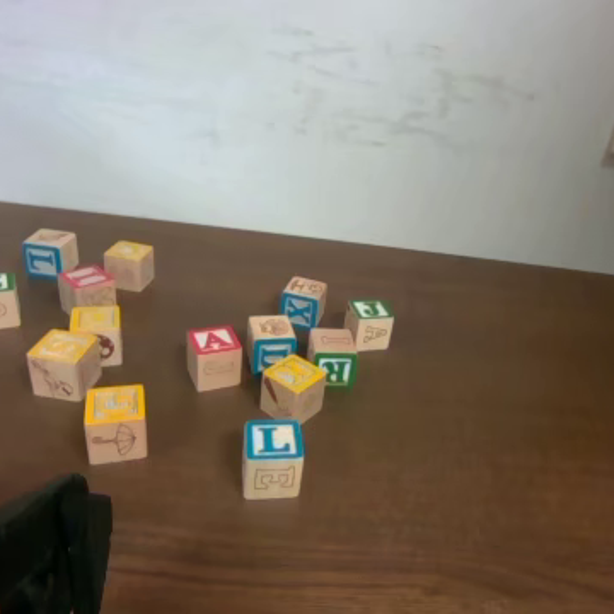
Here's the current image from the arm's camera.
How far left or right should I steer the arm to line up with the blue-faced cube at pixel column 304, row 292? left by 52 millimetres
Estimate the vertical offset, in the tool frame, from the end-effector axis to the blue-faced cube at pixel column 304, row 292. down by 107 millimetres
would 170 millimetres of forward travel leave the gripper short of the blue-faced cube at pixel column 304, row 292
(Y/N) Y
